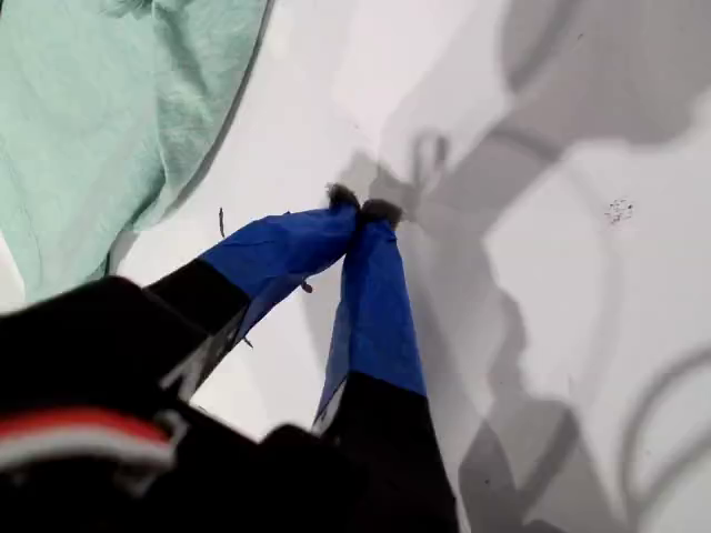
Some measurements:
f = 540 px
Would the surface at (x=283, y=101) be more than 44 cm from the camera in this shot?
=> No
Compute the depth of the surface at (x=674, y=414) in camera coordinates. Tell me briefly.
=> Somewhere near 14 cm.
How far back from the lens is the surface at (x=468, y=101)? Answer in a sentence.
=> It's roughly 15 cm from the lens.
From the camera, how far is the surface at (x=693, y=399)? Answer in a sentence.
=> Its depth is about 14 cm.
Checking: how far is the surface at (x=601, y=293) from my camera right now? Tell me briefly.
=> Looks like 14 cm.
